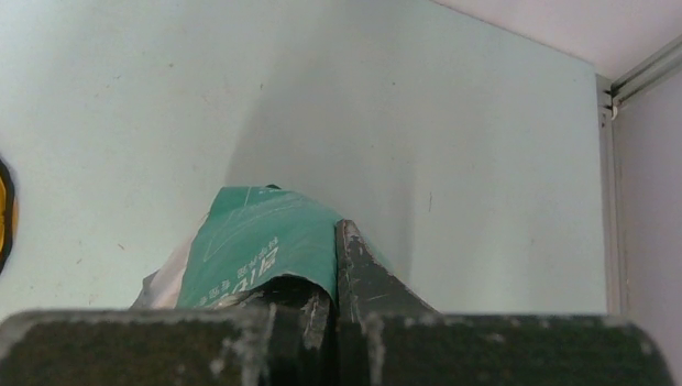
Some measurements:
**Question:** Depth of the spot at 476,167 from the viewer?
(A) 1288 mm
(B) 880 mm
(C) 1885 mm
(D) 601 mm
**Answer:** (D) 601 mm

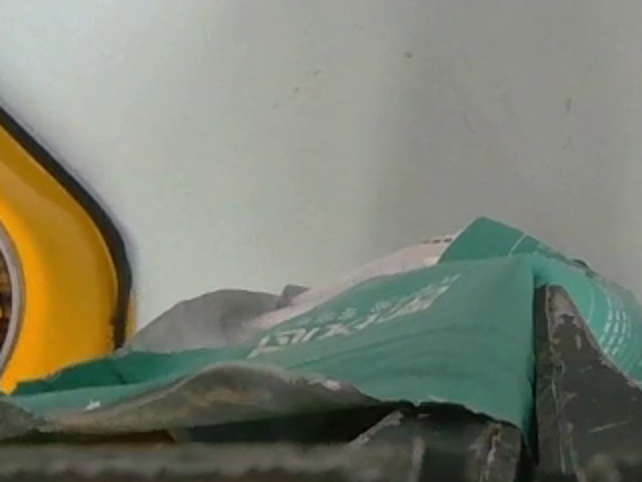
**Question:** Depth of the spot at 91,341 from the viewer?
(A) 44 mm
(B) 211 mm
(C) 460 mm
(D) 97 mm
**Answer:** (C) 460 mm

